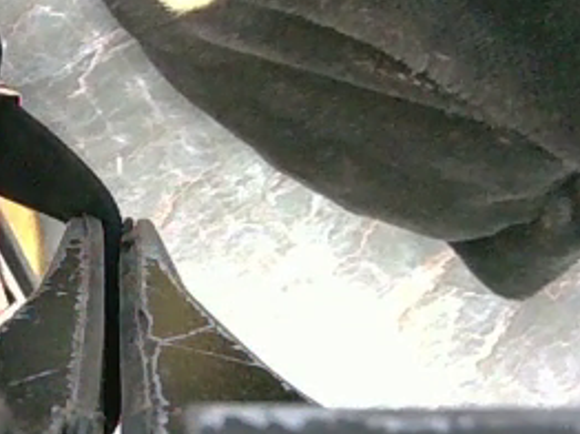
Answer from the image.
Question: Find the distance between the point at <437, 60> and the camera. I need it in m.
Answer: 0.205 m

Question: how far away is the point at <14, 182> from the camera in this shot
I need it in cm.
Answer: 13.9 cm

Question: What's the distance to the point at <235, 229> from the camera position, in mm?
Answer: 366 mm

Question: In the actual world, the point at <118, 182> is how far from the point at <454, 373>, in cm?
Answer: 16.0 cm

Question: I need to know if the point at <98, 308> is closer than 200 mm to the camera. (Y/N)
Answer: Y

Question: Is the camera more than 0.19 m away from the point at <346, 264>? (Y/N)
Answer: Y

